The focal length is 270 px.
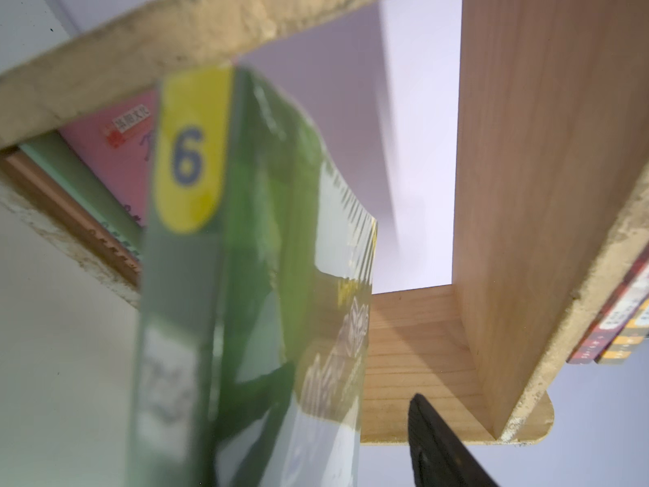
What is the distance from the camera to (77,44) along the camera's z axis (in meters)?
0.070

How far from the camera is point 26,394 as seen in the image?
0.251m

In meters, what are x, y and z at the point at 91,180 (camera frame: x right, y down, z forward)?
(-0.093, -0.024, 0.111)

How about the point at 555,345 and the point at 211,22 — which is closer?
the point at 211,22

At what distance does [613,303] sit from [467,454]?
13.0 cm

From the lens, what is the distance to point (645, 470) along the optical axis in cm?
51.0

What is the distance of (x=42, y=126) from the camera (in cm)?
8.1

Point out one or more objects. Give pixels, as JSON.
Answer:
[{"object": "book", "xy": [212, 295]}]

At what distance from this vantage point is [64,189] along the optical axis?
10.7 cm

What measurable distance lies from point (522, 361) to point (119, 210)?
0.257 metres

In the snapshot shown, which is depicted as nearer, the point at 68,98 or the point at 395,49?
the point at 68,98

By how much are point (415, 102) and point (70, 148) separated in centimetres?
40.4

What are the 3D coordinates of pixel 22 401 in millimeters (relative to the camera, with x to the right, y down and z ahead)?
(-273, 134, 247)

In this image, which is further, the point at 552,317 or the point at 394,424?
the point at 394,424

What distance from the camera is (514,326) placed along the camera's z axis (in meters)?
0.198

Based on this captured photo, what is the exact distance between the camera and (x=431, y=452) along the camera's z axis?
0.237 ft

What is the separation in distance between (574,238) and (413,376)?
0.289 metres

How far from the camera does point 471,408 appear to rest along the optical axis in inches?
12.03
